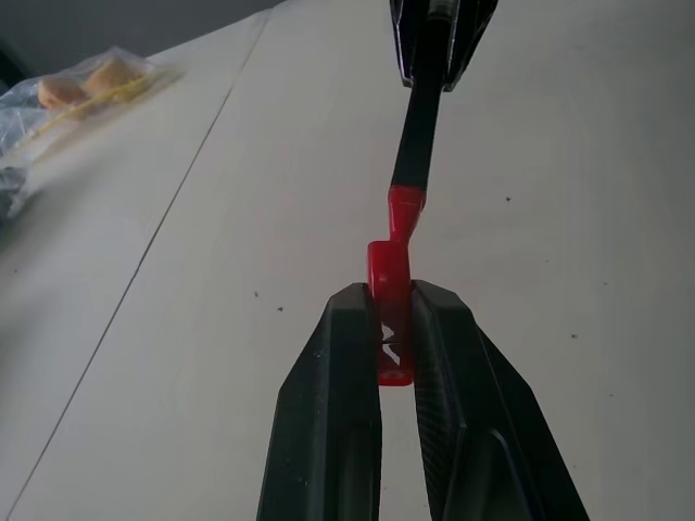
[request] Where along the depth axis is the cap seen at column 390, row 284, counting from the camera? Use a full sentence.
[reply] The cap seen at column 390, row 284 appears at a camera distance of 9.6 cm.
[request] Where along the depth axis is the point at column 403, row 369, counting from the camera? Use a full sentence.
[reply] The point at column 403, row 369 appears at a camera distance of 9.1 cm.
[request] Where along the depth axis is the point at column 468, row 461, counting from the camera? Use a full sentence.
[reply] The point at column 468, row 461 appears at a camera distance of 6.1 cm.
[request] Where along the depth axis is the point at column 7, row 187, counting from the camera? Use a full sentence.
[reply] The point at column 7, row 187 appears at a camera distance of 36.3 cm.
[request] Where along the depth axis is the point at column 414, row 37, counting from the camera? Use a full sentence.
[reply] The point at column 414, row 37 appears at a camera distance of 12.5 cm.
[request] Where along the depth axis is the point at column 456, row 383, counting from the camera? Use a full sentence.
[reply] The point at column 456, row 383 appears at a camera distance of 6.4 cm.
